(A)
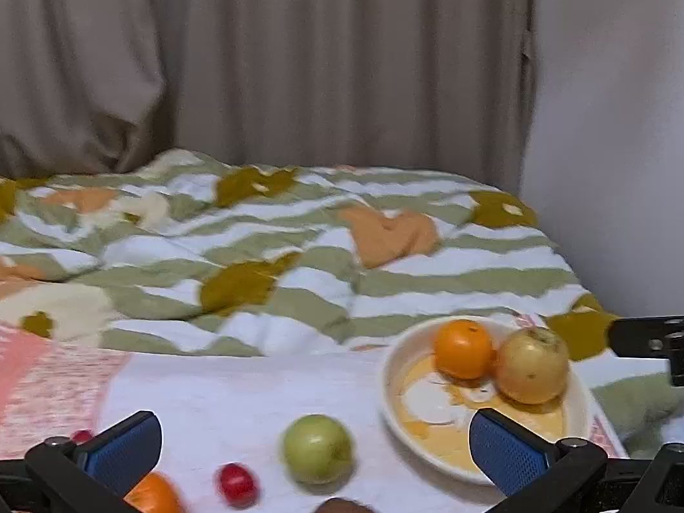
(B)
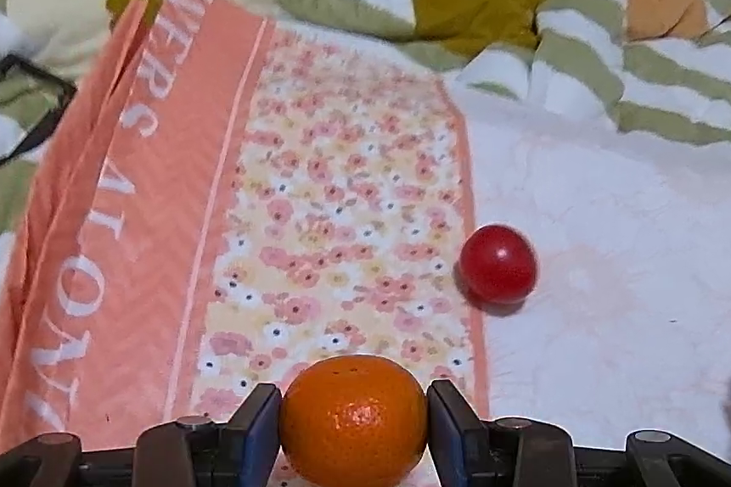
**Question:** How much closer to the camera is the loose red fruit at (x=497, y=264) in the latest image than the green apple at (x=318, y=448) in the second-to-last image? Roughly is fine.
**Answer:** 94 mm

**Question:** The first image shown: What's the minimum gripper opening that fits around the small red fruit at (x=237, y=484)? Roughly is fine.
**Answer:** approx. 38 mm

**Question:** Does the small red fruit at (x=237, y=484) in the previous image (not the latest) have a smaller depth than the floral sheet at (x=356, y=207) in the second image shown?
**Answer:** no

